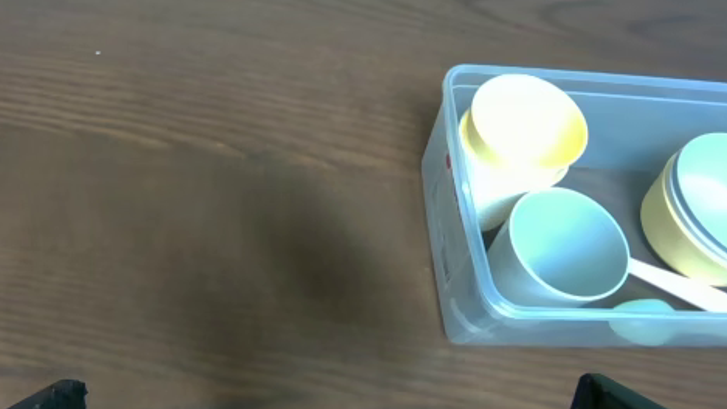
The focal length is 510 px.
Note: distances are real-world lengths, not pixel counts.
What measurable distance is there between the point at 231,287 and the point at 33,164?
0.186 m

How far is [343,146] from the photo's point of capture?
1.429 feet

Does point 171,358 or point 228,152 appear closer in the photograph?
point 171,358

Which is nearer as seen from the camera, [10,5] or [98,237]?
[98,237]

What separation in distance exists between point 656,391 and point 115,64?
1.671 ft

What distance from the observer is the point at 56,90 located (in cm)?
41.0

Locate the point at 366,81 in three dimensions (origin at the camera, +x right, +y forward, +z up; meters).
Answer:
(0.002, 0.480, 0.115)

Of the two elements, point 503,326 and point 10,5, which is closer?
point 503,326

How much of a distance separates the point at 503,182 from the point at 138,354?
0.857ft

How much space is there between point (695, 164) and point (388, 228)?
0.838 feet

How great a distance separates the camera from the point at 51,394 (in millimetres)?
80

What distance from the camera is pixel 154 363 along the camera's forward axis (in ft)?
1.035

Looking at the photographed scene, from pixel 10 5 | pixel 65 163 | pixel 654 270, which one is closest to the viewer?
pixel 65 163

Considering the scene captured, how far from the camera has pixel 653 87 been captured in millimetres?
398

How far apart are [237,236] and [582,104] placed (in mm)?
282

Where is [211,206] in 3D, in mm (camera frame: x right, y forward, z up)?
(-118, 383, -2)

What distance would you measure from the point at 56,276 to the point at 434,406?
0.275 m

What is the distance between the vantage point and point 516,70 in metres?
0.369

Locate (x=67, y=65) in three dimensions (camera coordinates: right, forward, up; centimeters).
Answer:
(-25.9, 42.6, 12.1)

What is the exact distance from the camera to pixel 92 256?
34.4 cm

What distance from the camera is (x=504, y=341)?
13.82 inches

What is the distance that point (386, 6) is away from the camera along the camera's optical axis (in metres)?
0.540

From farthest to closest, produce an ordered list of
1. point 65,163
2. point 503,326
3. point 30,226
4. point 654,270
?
1. point 654,270
2. point 65,163
3. point 30,226
4. point 503,326
